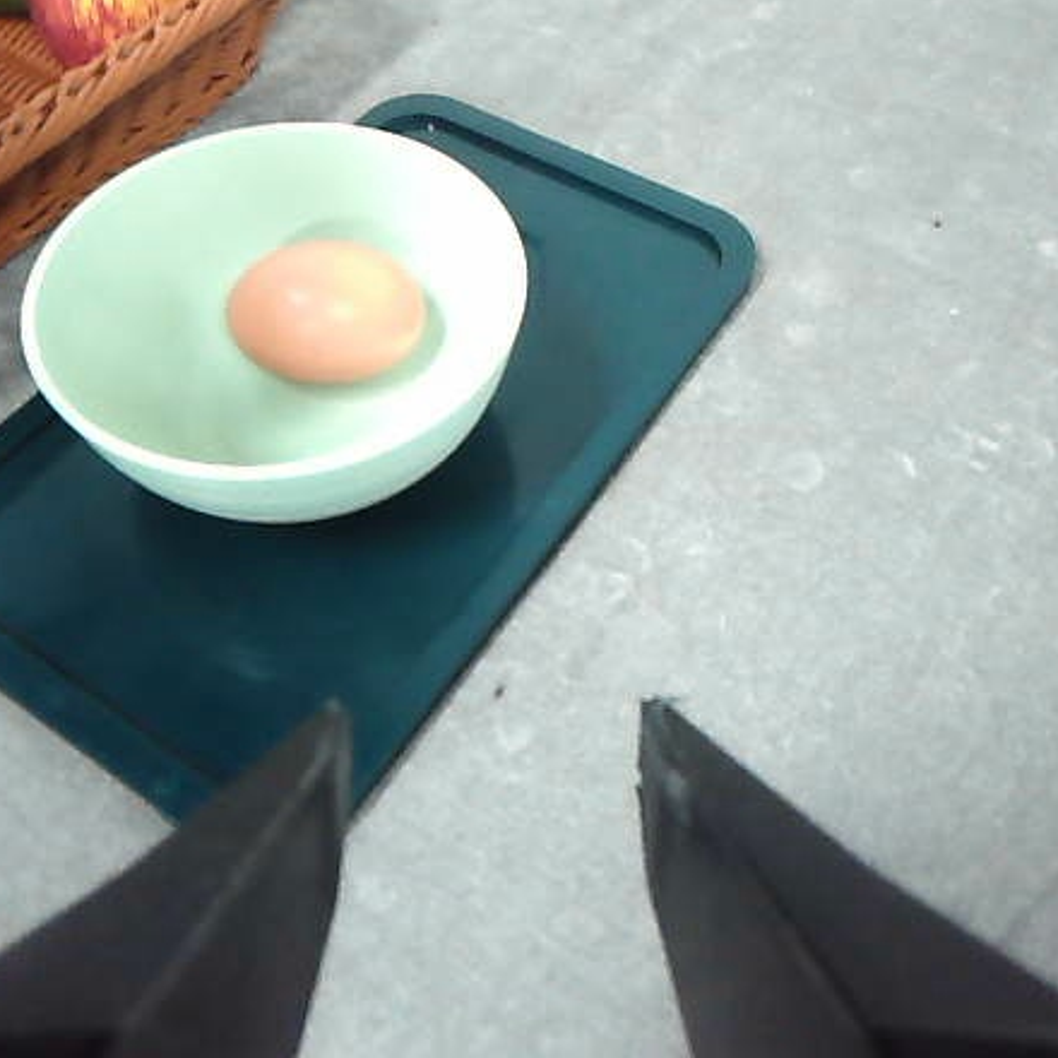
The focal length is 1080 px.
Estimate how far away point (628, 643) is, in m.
0.301
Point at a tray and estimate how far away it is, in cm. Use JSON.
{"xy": [301, 602], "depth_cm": 30.5}
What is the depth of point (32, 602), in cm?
30.6
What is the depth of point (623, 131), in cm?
42.8
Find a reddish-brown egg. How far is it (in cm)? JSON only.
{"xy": [328, 308], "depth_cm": 31.7}
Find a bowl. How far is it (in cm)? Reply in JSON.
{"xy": [277, 318], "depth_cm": 32.0}
